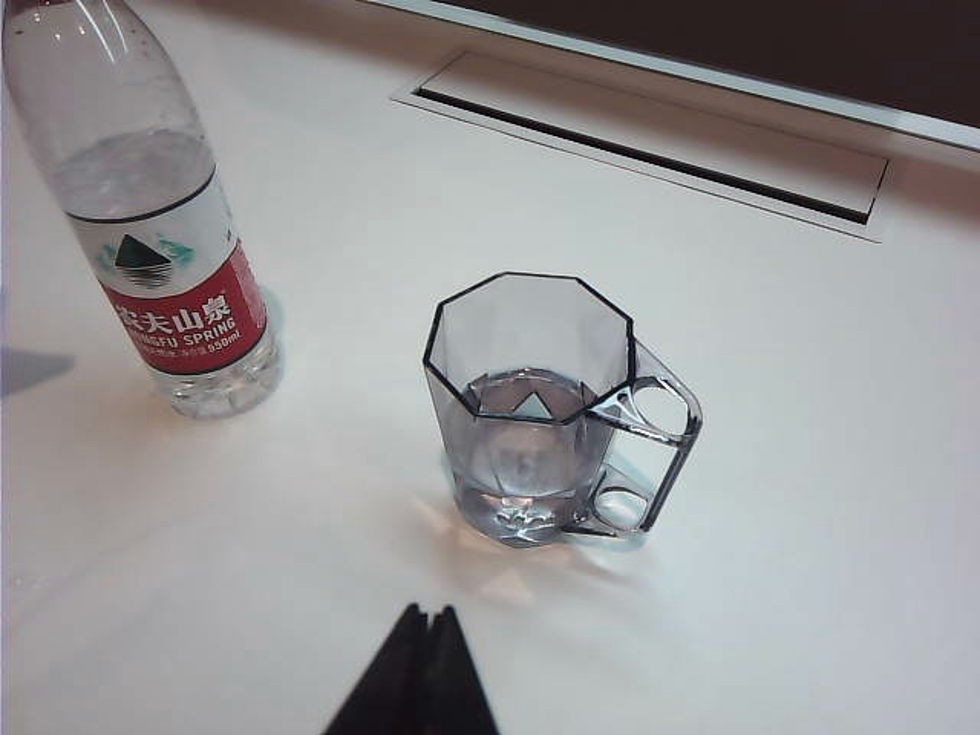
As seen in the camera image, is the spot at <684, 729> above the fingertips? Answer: No.
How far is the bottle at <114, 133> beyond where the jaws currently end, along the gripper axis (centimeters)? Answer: 19.1 cm.
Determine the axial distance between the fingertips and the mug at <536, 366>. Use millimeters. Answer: 204 mm.
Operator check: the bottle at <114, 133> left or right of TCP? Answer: Left.
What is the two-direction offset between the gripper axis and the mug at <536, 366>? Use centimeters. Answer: 2.2 cm right / 8.2 cm down.
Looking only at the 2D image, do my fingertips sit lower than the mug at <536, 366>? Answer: Yes.
